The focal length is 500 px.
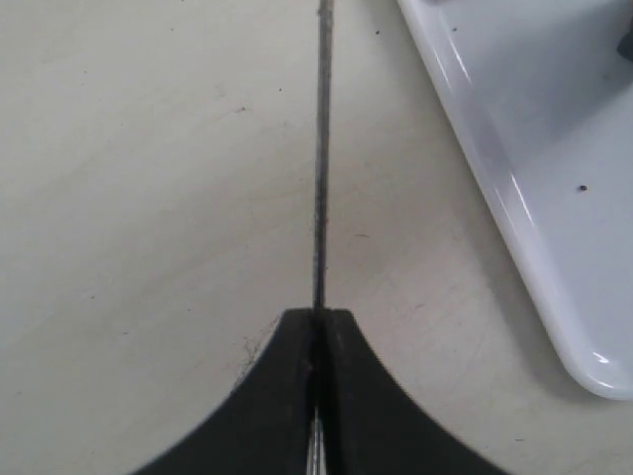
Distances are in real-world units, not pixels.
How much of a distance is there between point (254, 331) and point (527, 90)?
0.185 m

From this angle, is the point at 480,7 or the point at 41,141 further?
the point at 41,141

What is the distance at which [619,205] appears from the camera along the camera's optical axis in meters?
0.250

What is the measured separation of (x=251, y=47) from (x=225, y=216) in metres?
0.089

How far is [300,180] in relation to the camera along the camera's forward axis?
0.261 metres

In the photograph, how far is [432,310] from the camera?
262mm

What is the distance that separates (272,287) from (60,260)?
116 mm

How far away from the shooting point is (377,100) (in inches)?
10.05

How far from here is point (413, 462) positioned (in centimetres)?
6.4

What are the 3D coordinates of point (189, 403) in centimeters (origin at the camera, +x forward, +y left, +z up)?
(27.6, 6.8, -8.8)

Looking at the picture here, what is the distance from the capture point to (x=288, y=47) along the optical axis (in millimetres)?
256

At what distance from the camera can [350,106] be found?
10.10 inches

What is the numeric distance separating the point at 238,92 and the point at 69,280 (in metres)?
0.136

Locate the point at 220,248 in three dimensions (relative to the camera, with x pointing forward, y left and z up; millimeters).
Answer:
(268, 51, -6)

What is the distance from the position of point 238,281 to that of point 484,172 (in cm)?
13.7

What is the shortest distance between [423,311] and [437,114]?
0.331 feet

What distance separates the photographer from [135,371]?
0.276 m

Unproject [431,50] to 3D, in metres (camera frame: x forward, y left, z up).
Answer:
(0.245, -0.057, 0.092)

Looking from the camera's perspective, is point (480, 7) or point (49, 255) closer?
point (480, 7)

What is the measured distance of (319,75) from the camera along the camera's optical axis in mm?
256

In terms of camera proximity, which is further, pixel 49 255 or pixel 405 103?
pixel 49 255
